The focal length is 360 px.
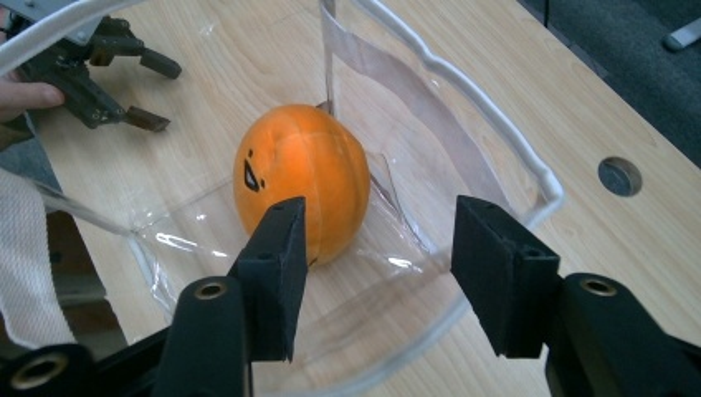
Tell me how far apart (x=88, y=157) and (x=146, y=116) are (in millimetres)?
82

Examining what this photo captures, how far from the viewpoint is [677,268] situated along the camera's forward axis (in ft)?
1.191

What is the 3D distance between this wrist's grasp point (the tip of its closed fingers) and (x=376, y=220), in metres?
0.260

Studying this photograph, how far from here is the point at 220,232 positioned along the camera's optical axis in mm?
361

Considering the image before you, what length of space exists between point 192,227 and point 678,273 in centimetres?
49.3

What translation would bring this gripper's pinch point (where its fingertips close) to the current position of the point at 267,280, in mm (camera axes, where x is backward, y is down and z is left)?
(41, 10, 25)

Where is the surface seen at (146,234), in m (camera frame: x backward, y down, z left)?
(-0.357, 0.036, 0.203)

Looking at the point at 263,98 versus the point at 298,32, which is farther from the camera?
the point at 298,32

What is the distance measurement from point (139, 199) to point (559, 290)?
1.302 feet

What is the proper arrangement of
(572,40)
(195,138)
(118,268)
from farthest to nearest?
(572,40) → (195,138) → (118,268)

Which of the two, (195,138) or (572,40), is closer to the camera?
(195,138)

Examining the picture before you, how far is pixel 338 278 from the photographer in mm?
349

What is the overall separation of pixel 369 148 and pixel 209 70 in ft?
0.713

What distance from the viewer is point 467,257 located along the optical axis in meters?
0.094

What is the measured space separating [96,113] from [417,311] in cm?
36.2

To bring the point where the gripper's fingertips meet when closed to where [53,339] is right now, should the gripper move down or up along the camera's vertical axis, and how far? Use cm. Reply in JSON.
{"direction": "down", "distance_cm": 6.6}

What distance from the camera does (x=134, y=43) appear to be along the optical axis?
37.9 cm

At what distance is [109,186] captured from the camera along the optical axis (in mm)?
374

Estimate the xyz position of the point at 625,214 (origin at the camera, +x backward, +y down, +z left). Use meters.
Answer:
(-0.383, 0.017, -0.296)

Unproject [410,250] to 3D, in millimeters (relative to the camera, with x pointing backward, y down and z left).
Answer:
(-362, 53, -61)

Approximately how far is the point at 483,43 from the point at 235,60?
0.315m

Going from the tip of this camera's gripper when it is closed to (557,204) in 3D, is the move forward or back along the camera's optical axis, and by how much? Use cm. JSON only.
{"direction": "forward", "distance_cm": 4.5}

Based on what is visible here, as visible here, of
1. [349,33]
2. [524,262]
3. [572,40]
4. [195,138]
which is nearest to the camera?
[524,262]

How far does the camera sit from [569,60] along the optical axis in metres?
0.456

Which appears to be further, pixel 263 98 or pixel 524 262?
pixel 263 98

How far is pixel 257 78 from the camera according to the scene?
430mm

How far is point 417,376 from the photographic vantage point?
320mm
